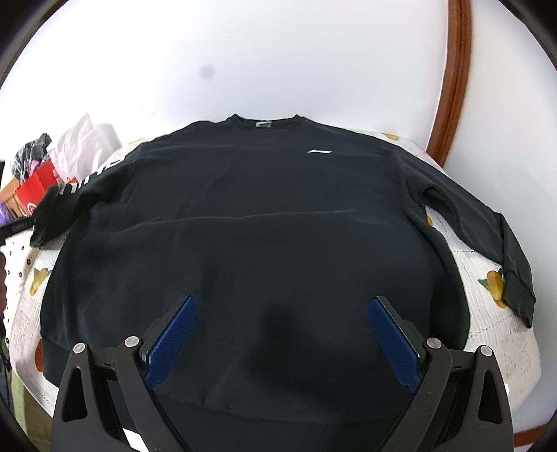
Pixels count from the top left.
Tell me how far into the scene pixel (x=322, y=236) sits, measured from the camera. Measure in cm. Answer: 22.9
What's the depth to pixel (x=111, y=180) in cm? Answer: 29.6
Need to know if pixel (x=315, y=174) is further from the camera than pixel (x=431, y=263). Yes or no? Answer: yes
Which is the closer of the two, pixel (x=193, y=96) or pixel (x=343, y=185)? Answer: pixel (x=343, y=185)
